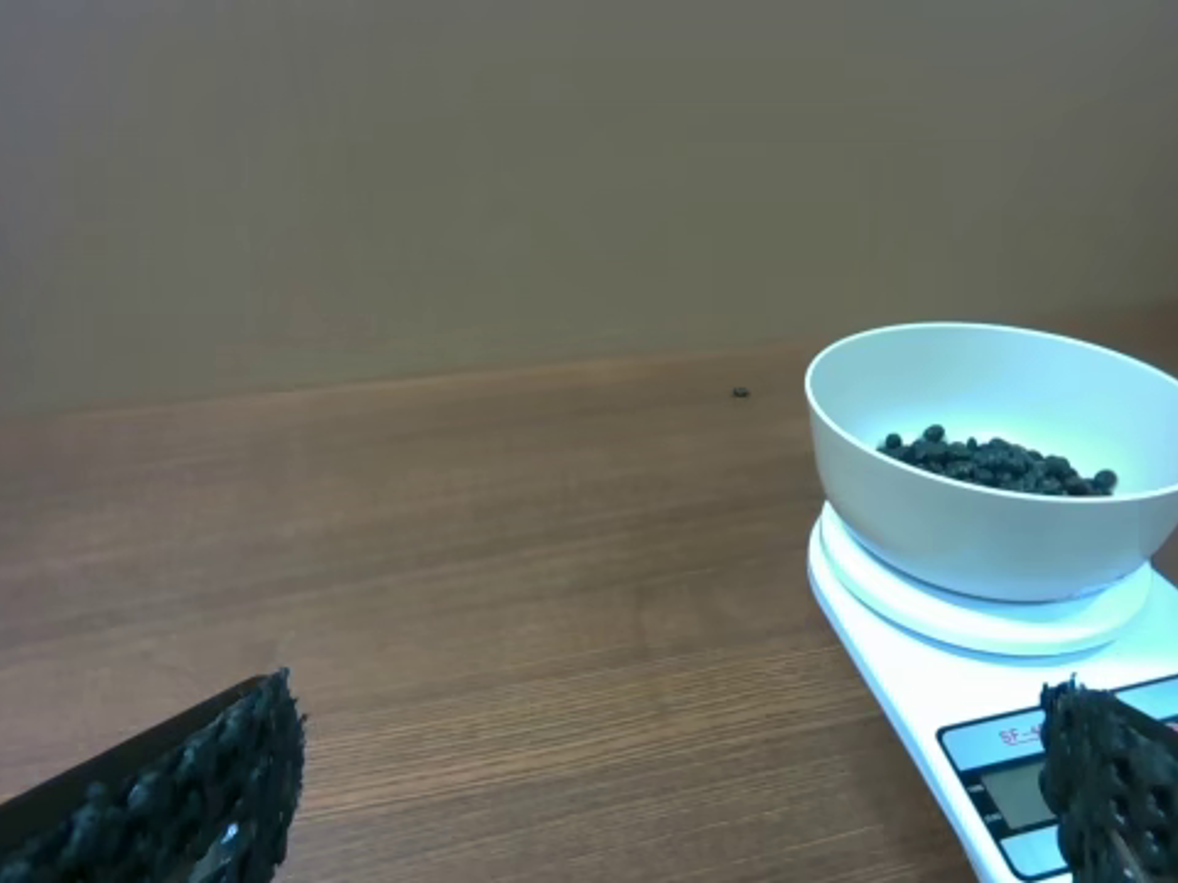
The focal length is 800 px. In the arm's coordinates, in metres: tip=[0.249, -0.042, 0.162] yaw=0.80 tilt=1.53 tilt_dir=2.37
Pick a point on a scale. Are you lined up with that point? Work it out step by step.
Scale: pixel (958, 658)
Going straight down, the gripper lands: below the image
Offset right in the image ≈ 0.103 m
Offset up in the image ≈ 0.160 m
Image right, in the arm's axes = (cos(yaw), sin(yaw)) = (cos(0.80), sin(0.80)) = (0.697, 0.717)
Image up, in the arm's axes = (-sin(yaw), cos(yaw)) = (-0.717, 0.697)
Move = offset right * image right + offset up * image up = 0.103 * (0.697, 0.717) + 0.160 * (-0.717, 0.697) = (-0.043, 0.185) m
Goal = tip + move = (0.249, -0.042) + (-0.043, 0.185) = (0.206, 0.143) m
Length of the move = sqrt((-0.043)^2 + 0.185^2) = 0.190 m
Lined up (within 0.02 m)? 0.190 >= 0.02, so no
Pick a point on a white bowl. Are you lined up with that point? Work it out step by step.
White bowl: pixel (1017, 383)
Going straight down, the gripper lands: below the image
Offset right in the image ≈ 0.165 m
Offset up in the image ≈ 0.297 m
Image right, in the arm's axes = (cos(yaw), sin(yaw)) = (cos(0.80), sin(0.80)) = (0.697, 0.717)
Image up, in the arm's axes = (-sin(yaw), cos(yaw)) = (-0.717, 0.697)
Move = offset right * image right + offset up * image up = 0.165 * (0.697, 0.717) + 0.297 * (-0.717, 0.697) = (-0.098, 0.325) m
Goal = tip + move = (0.249, -0.042) + (-0.098, 0.325) = (0.151, 0.283) m
Length of the move = sqrt((-0.098)^2 + 0.325^2) = 0.339 m
Lined up (within 0.02 m)? 0.339 >= 0.02, so no
